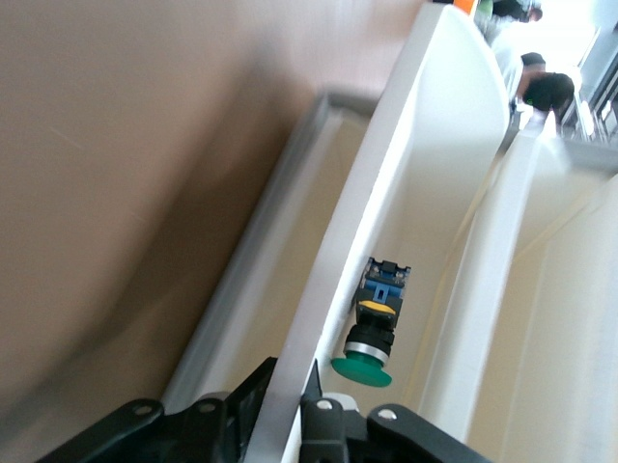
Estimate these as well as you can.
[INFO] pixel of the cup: no cup in this image
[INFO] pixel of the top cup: not visible
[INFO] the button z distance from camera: 9 inches
